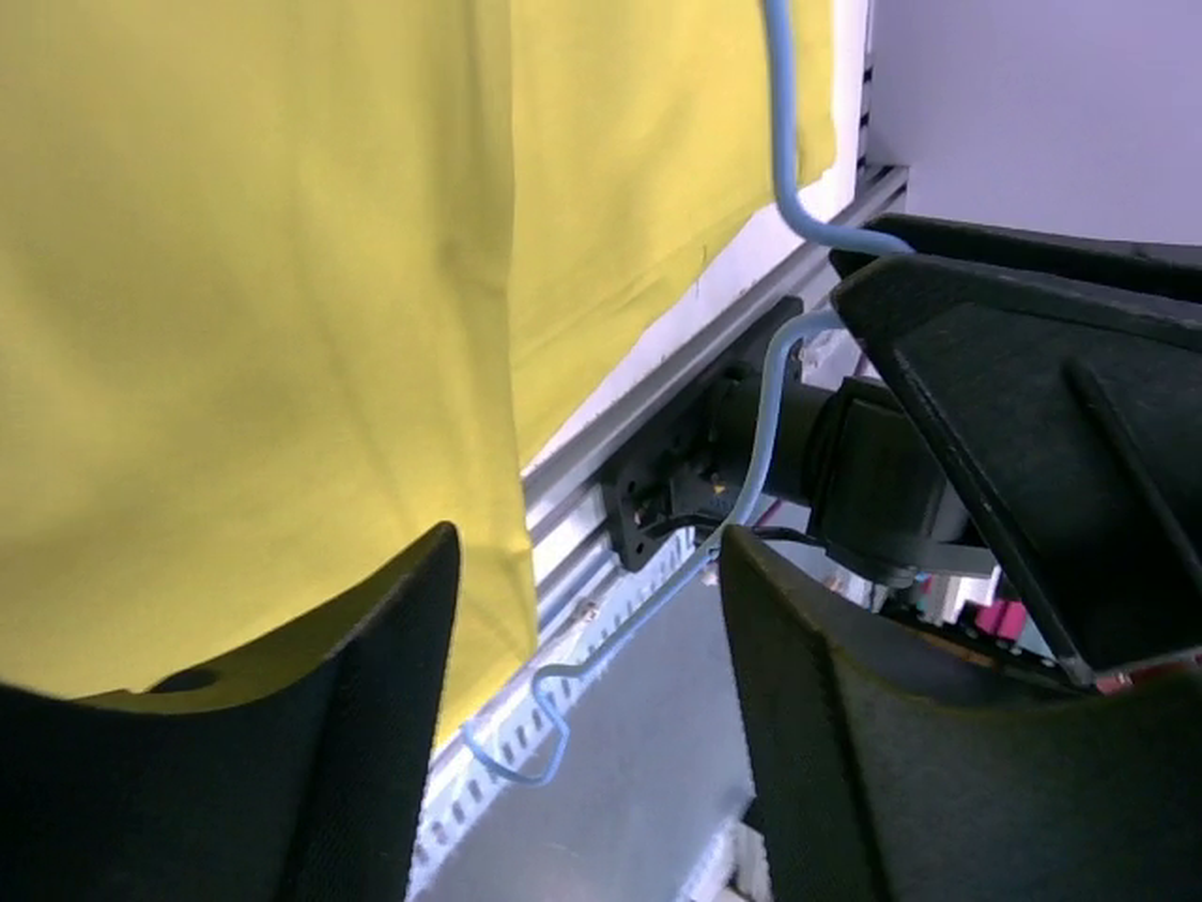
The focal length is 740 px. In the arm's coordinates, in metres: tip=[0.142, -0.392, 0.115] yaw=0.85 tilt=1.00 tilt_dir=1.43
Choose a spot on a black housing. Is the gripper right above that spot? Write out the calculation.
Black housing: pixel (1052, 470)
Where the gripper would land: (367, 461)
Error right in the image ~ 0.033 m
Error up in the image ~ 0.025 m
Image right, in the arm's axes = (cos(yaw), sin(yaw)) = (cos(0.85), sin(0.85)) = (0.660, 0.751)
Image up, in the arm's axes = (-sin(yaw), cos(yaw)) = (-0.751, 0.660)
Move = error right * image right + error up * image up = 0.033 * (0.660, 0.751) + 0.025 * (-0.751, 0.660) = (0.003, 0.041) m
Target = tip + move = (0.142, -0.392) + (0.003, 0.041) = (0.145, -0.351) m
Length of the move = sqrt(0.003**2 + 0.041**2) = 0.041 m
Lined up (within 0.02 m)? 0.041 >= 0.02, so no
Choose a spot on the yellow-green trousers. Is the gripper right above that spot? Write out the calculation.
Yellow-green trousers: pixel (263, 320)
Where the gripper would land: (367, 461)
Error right in the image ~ -0.015 m
Error up in the image ~ 0.038 m
Image right, in the arm's axes = (cos(yaw), sin(yaw)) = (cos(0.85), sin(0.85)) = (0.660, 0.751)
Image up, in the arm's axes = (-sin(yaw), cos(yaw)) = (-0.751, 0.660)
Move = error right * image right + error up * image up = -0.015 * (0.660, 0.751) + 0.038 * (-0.751, 0.660) = (-0.038, 0.014) m
Target = tip + move = (0.142, -0.392) + (-0.038, 0.014) = (0.104, -0.378) m
Length of the move = sqrt((-0.038)**2 + 0.014**2) = 0.040 m
Lined up (within 0.02 m)? 0.040 >= 0.02, so no
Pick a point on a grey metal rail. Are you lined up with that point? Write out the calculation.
Grey metal rail: pixel (641, 403)
Where the gripper would land: (367, 461)
Error right in the image ~ 0.176 m
Error up in the image ~ -0.038 m, ignoring height (the point only appears above the landing spot because of the viewpoint)
Image right, in the arm's axes = (cos(yaw), sin(yaw)) = (cos(0.85), sin(0.85)) = (0.660, 0.751)
Image up, in the arm's axes = (-sin(yaw), cos(yaw)) = (-0.751, 0.660)
Move = error right * image right + error up * image up = 0.176 * (0.660, 0.751) + (-0.038) * (-0.751, 0.660) = (0.145, 0.107) m
Target = tip + move = (0.142, -0.392) + (0.145, 0.107) = (0.287, -0.285) m
Length of the move = sqrt(0.145**2 + 0.107**2) = 0.180 m
Lined up (within 0.02 m)? 0.180 >= 0.02, so no
